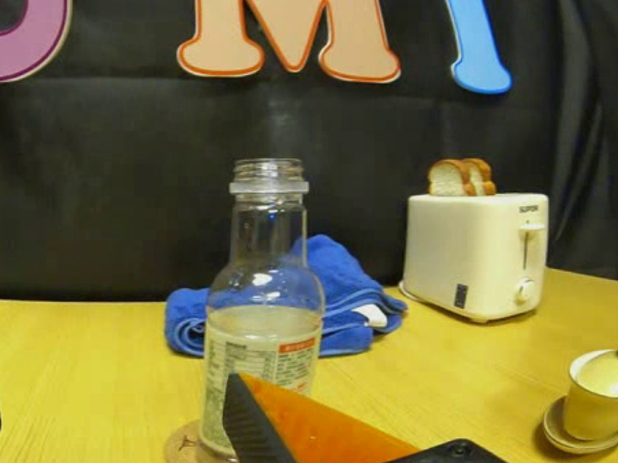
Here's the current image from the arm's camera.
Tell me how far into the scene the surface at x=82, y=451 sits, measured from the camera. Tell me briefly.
The camera sees the surface at x=82, y=451 at a depth of 20.6 cm.
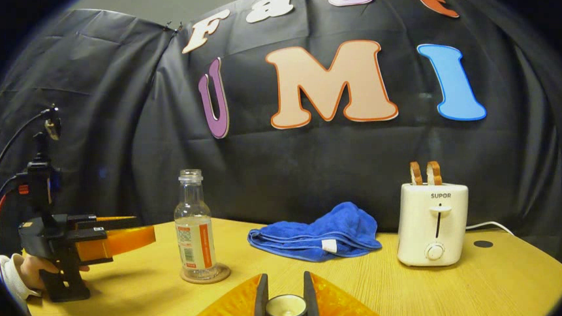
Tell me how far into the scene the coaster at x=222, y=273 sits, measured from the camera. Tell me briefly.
The camera sees the coaster at x=222, y=273 at a depth of 30.9 cm.
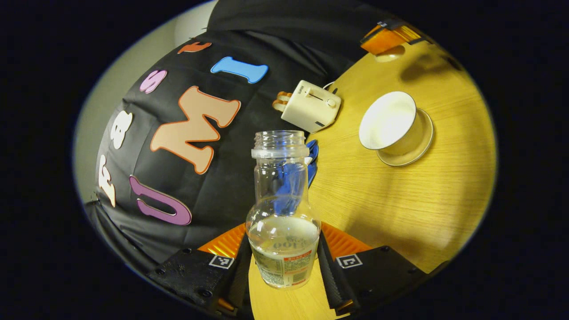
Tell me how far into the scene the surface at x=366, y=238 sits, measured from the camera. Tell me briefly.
The camera sees the surface at x=366, y=238 at a depth of 12.4 cm.
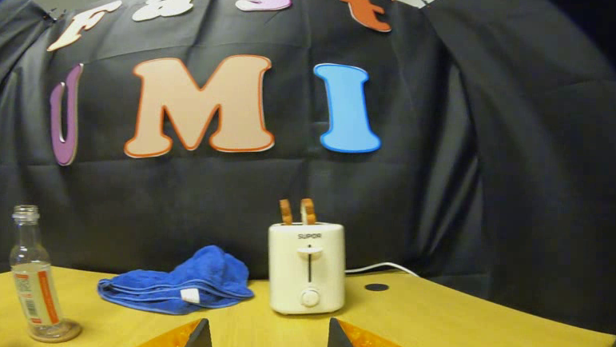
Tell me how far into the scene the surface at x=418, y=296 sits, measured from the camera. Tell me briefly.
The camera sees the surface at x=418, y=296 at a depth of 44.5 cm.
